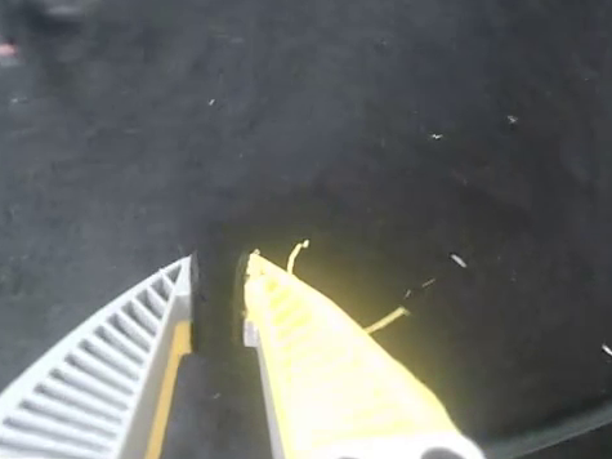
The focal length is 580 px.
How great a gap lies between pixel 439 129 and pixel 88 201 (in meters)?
0.079

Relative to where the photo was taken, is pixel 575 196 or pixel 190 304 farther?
pixel 575 196

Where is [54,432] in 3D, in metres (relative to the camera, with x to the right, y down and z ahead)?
(-0.034, 0.028, 0.079)

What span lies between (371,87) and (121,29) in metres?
0.055

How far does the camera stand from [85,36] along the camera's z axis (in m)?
0.120

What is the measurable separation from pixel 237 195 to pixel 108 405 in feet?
0.183

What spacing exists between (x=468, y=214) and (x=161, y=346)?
73 mm

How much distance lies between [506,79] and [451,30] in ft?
0.053

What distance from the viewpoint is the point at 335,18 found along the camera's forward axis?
12.5cm

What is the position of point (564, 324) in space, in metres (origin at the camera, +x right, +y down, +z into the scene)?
(0.057, 0.021, 0.138)

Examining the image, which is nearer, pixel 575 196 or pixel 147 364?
pixel 147 364

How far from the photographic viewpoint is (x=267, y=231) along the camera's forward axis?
0.425ft

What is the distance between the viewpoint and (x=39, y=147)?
0.402 ft

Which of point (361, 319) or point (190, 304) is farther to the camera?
point (361, 319)

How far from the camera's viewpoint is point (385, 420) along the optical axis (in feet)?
0.278

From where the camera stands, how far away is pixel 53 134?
122 millimetres

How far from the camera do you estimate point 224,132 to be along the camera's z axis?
12.6 cm

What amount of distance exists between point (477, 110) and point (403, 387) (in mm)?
67

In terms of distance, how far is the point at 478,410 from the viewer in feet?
0.457

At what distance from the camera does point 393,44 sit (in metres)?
0.127

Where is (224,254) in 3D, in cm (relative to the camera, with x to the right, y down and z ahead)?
(-1.8, 0.6, 12.9)
